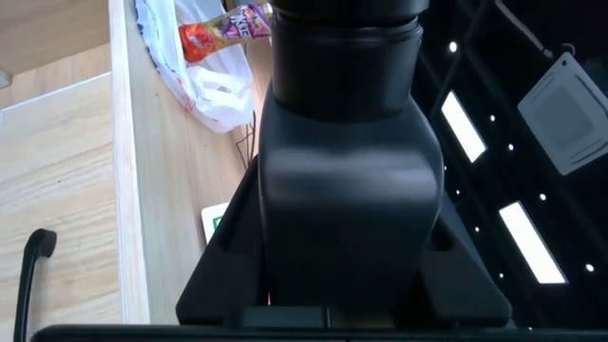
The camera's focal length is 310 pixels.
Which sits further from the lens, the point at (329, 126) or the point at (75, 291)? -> The point at (75, 291) is more distant.
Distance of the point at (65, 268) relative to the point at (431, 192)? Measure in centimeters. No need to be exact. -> Best guess: 32 cm.
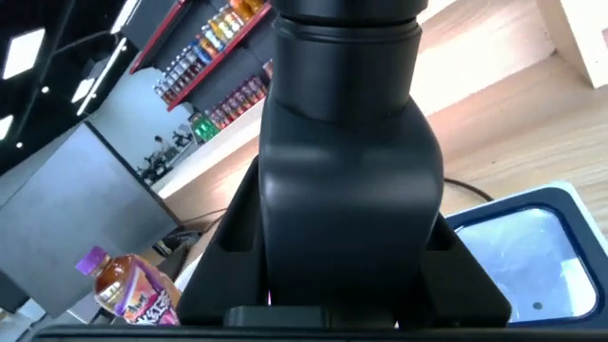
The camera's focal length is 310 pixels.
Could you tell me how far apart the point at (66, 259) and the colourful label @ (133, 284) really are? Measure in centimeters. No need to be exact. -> Estimated: 50 cm.
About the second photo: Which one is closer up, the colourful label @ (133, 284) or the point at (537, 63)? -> the colourful label @ (133, 284)
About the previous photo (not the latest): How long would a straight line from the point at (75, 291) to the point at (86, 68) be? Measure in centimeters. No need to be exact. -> approx 106 cm
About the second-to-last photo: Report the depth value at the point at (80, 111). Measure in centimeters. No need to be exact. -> Close to 34 cm.
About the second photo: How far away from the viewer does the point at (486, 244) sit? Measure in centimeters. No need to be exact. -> The depth is 21 cm.
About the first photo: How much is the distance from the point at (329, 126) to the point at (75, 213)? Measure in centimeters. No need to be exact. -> 32 cm
